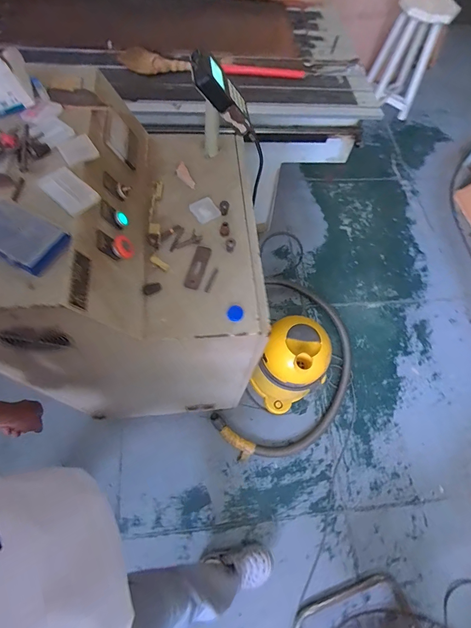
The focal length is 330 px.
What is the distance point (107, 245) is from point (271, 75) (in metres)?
1.16

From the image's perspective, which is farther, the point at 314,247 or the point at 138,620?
the point at 314,247

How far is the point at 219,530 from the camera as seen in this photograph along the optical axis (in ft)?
4.18

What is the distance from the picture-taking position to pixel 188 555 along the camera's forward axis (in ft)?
4.05

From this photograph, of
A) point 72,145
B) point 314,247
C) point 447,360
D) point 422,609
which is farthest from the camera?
point 314,247

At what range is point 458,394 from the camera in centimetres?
159.1

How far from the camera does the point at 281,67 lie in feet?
4.42

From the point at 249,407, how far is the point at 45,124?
120.9cm

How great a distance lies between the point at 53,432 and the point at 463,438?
1.75m

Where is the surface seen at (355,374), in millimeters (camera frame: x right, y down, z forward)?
(568, 287, 1568)

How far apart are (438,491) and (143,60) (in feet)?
6.94

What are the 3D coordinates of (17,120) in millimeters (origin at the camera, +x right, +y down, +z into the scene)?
(-395, -349, 597)

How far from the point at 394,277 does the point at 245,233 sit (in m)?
1.44

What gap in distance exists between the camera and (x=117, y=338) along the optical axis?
1.836ft

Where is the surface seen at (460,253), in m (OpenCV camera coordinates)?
(1.308, -0.349, 1.921)

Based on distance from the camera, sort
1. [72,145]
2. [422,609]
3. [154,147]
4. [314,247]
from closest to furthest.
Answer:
[72,145]
[154,147]
[422,609]
[314,247]

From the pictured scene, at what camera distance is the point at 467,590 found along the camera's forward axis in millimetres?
1238

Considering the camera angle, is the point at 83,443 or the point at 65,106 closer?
the point at 65,106

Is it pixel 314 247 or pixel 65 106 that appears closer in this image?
pixel 65 106

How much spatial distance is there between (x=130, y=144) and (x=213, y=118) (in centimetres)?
18.7

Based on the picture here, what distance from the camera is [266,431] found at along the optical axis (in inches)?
56.33

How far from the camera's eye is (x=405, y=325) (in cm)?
171.7

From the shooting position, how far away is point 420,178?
2216 mm
